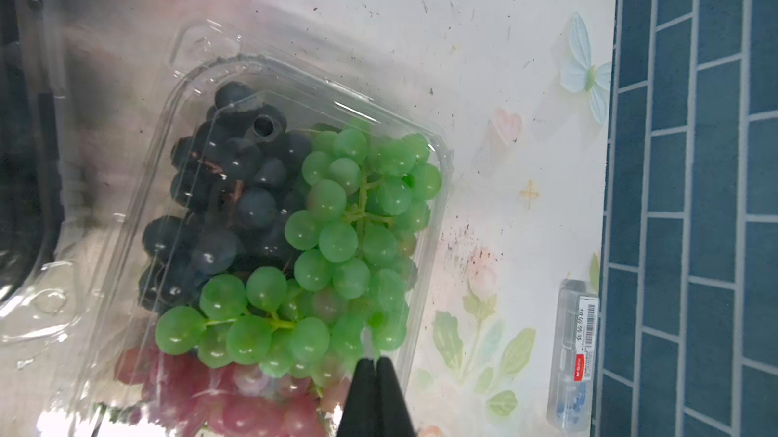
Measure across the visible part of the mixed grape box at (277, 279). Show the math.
Real size ≈ 21.6 cm
Endpoints: (118, 236), (421, 318)
Apparent size = √((421 − 118)² + (318 − 236)²) = 314 px
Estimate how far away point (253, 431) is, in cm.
14.3
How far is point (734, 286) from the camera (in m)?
0.306
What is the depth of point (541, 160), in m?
0.328
